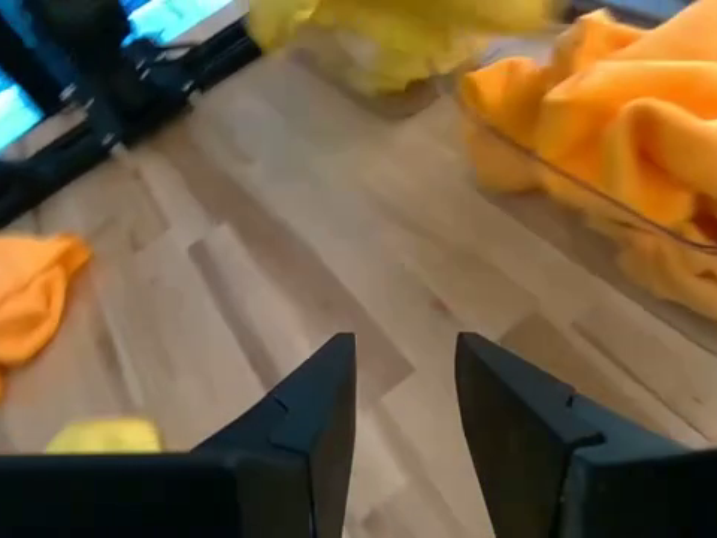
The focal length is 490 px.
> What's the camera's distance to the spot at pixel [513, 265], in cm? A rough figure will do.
33 cm
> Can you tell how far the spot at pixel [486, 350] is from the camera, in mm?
95 mm
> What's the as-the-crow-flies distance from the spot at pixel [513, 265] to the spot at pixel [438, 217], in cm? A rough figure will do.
7 cm
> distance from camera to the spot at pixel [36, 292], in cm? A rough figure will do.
43 cm
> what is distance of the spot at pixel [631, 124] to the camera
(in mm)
230 mm
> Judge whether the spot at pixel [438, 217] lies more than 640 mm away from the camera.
no
